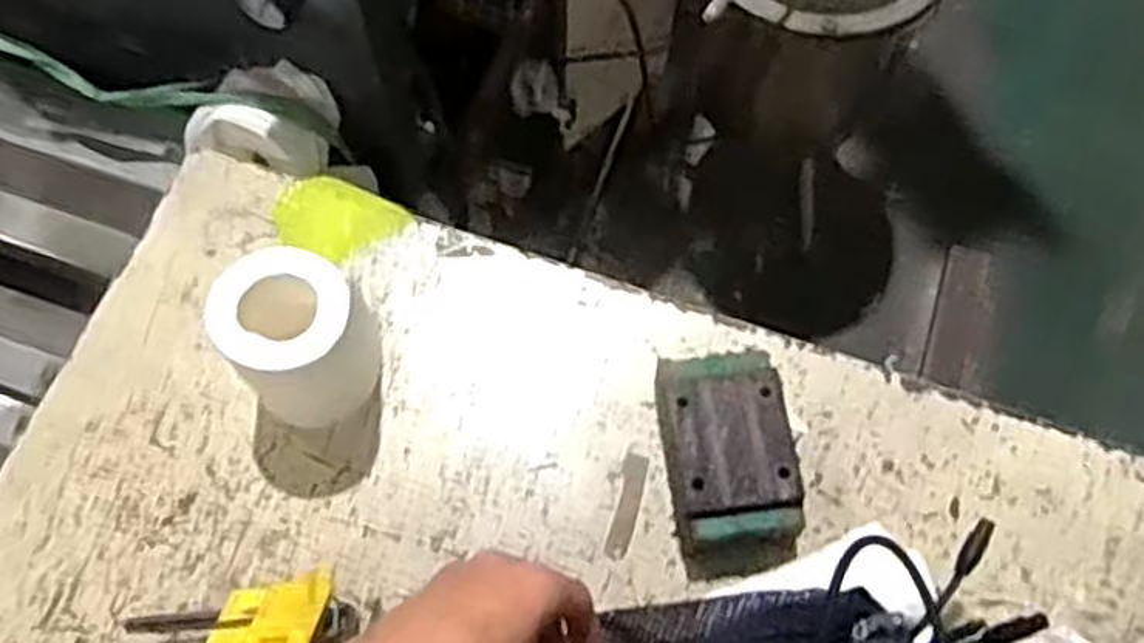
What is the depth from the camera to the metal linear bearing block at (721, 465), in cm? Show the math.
Edge pixels: (713, 354), (750, 572)
True span across the line of sight ≈ 13.2 cm
Apparent span = √((750 − 713)² + (572 − 354)²) = 221 px
Focal length ≈ 1020 px
Depth = focal length × true span / apparent span = 1020 × 13.2 / 221 = 60.9 cm
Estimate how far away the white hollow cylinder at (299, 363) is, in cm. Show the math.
Edge pixels: (237, 259), (361, 406)
True span across the line of sight ≈ 11.6 cm
Apparent span = √((361 − 237)² + (406 − 259)²) = 192 px
Depth = focal length × true span / apparent span = 1020 × 11.6 / 192 = 61.6 cm
